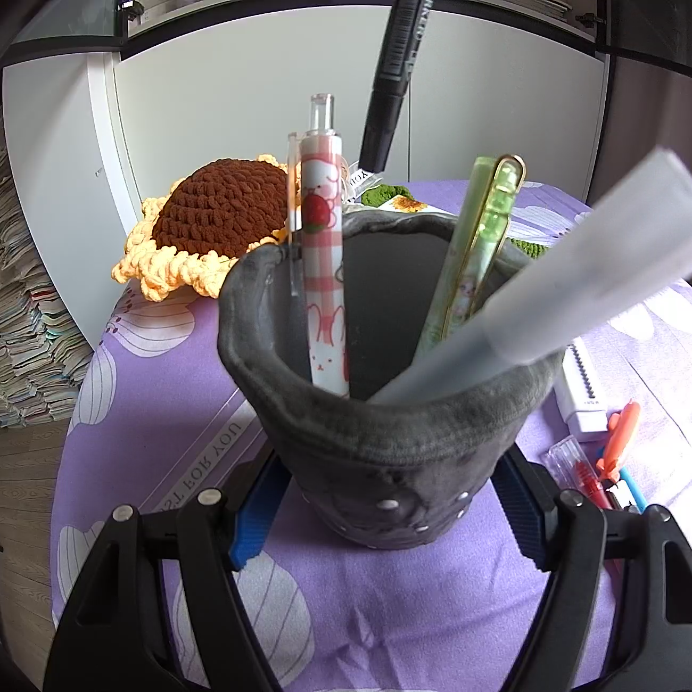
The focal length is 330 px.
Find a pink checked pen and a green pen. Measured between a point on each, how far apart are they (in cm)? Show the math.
Pink checked pen: at (323, 256), depth: about 7.3 cm
Green pen: at (477, 256), depth: about 6.5 cm
Gap across the image: about 3.4 cm
Depth gap = 7.3 - 6.5 = 0.8 cm
Distance = sqrt(gap across the image^2 + depth gap^2) = sqrt(3.4^2 + 0.8^2) = 3.5 cm
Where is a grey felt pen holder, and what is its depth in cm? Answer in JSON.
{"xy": [392, 442], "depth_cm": 4.1}
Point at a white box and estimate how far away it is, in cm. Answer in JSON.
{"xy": [581, 384], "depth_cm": 14.9}
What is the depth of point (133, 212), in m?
0.41
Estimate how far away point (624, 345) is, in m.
0.19
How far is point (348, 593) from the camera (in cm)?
9.6
